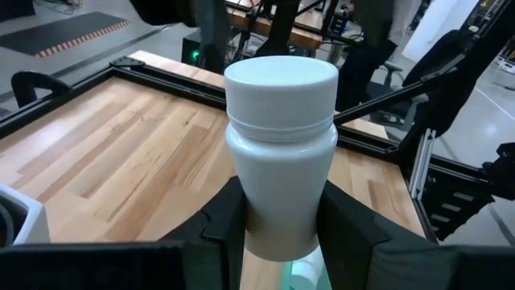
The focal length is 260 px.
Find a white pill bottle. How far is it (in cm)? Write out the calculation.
Position in the image: (281, 145)
Edges: (233, 158), (332, 158)
Span in pixels = 332 − 233 = 99 px
True span ≈ 3.1 cm
Depth = focal length × true span / span in pixels = 260 × 3.1 / 99 = 8.1 cm
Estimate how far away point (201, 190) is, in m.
0.427
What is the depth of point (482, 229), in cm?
197.8
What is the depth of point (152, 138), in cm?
49.7
